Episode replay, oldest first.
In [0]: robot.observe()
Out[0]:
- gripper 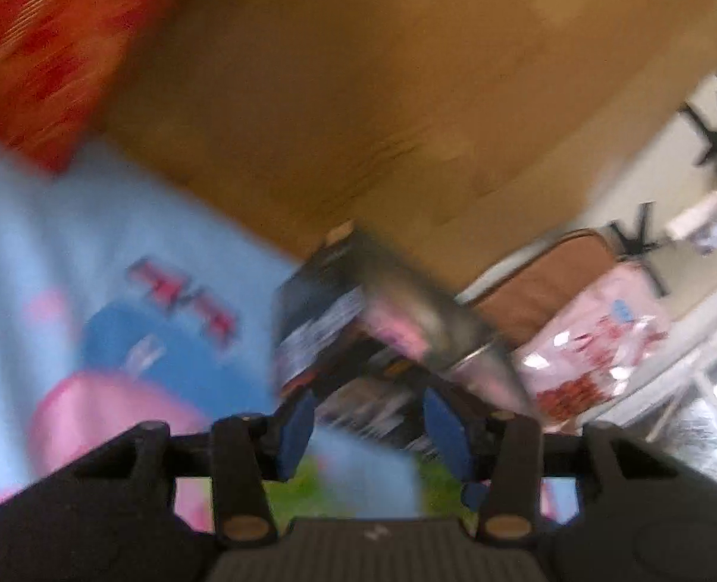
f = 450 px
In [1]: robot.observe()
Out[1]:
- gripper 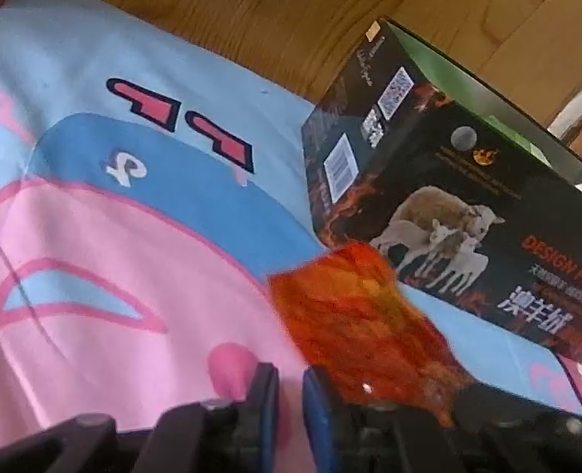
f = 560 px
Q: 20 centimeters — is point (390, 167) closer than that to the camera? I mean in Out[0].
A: No
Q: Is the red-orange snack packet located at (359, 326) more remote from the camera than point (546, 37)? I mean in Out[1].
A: No
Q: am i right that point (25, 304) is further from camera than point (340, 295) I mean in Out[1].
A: No
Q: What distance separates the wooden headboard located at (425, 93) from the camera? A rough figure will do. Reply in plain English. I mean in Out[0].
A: Depth: 33 centimeters.
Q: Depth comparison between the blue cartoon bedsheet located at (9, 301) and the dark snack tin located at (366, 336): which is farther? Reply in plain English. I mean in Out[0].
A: The dark snack tin, by depth.
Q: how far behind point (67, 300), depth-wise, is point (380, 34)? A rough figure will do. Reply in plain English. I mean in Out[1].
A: Close to 13 centimeters.
